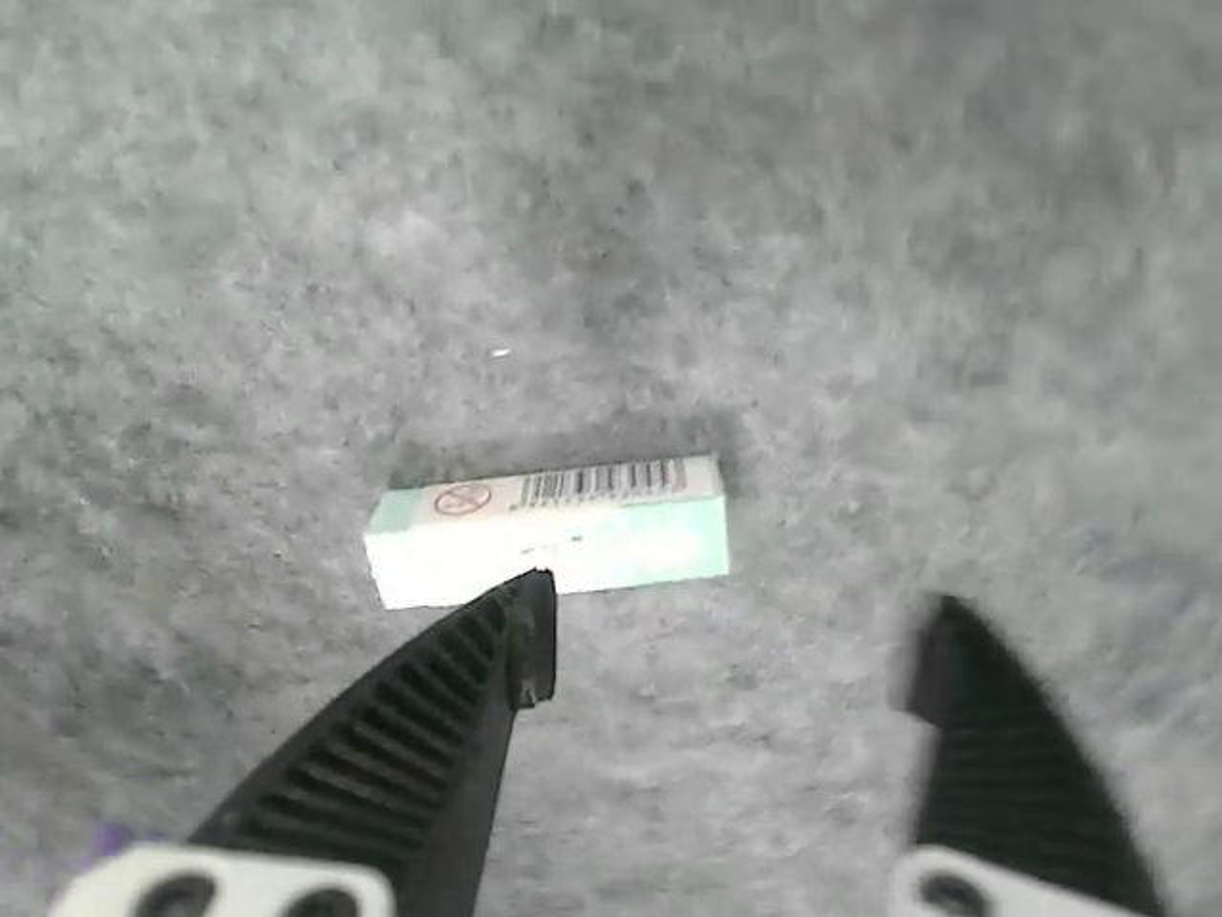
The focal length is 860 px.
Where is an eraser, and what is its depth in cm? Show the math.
Pixel: (550, 526)
Opposite edges: (366, 550), (725, 515)
Size in pixels = √((725 - 366)² + (550 - 515)²) = 361 px
Actual size ≈ 6.0 cm
Depth = focal length · actual size / size in pixels = 860 · 6.0 / 361 = 14.3 cm
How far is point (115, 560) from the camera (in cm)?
15.9
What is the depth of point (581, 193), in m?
0.134
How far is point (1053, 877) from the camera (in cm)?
7.5
